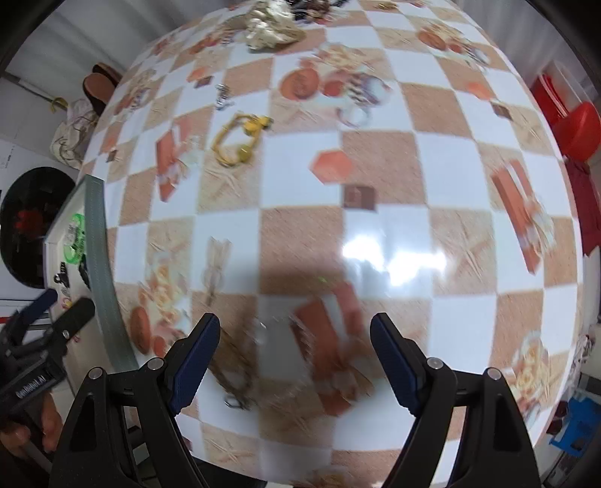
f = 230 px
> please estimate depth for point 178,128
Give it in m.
0.214
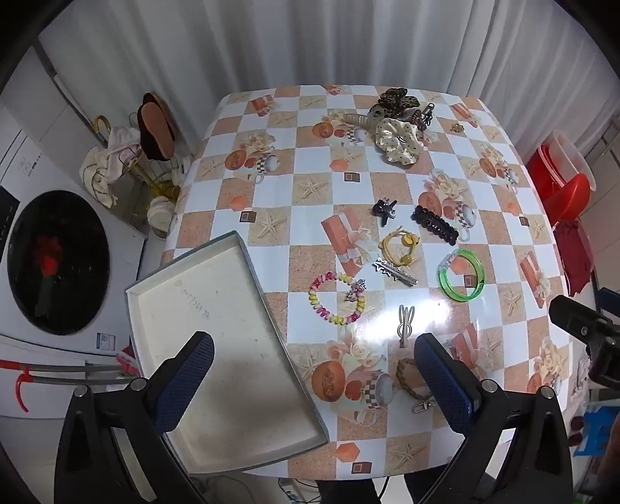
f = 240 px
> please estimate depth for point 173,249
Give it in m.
0.343
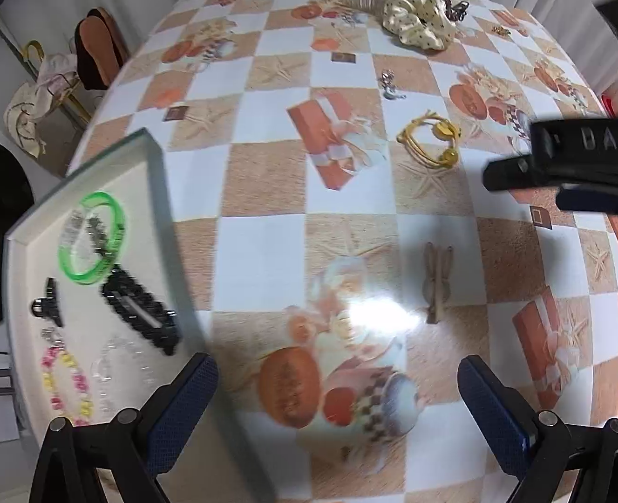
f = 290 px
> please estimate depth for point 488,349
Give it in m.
0.164
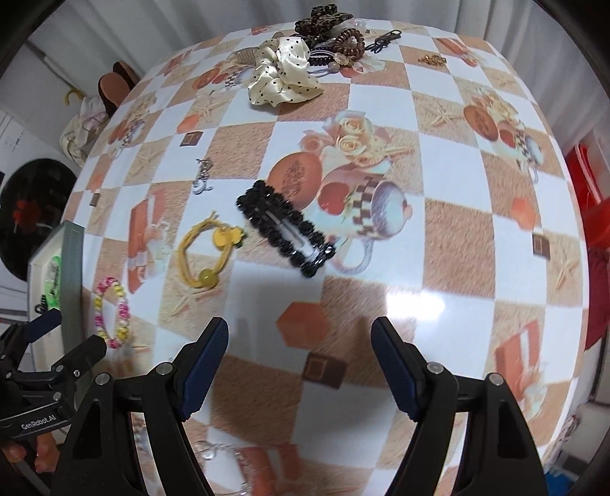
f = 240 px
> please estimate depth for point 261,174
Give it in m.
0.178
